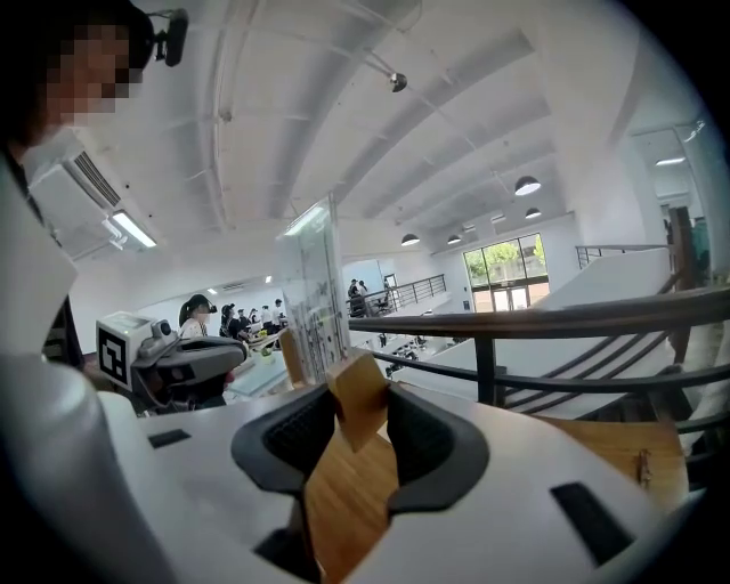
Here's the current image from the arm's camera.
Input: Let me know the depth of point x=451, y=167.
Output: ~10.4 ft
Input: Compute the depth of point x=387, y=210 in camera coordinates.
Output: ~16.2 ft
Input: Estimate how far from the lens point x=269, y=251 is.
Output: ~12.9 ft
